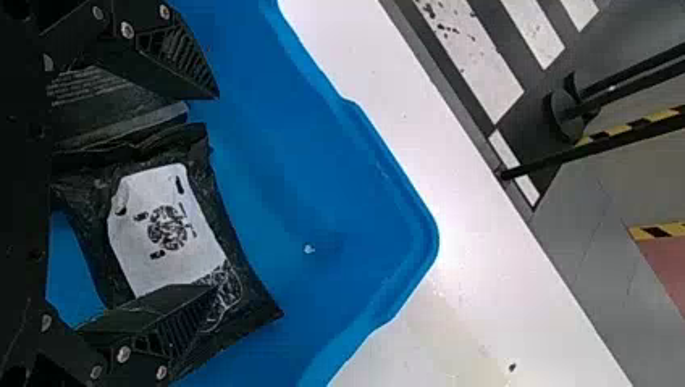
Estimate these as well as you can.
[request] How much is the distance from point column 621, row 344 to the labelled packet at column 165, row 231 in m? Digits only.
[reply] 2.409
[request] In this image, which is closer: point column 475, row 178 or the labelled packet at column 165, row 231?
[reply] labelled packet at column 165, row 231
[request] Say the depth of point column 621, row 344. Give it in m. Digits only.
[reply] 1.839
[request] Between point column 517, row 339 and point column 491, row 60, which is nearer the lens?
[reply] point column 517, row 339
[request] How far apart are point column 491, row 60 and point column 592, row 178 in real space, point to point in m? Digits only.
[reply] 0.967
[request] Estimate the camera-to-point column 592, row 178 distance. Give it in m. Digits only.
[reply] 2.080
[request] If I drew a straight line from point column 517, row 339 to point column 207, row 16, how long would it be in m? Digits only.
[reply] 0.409
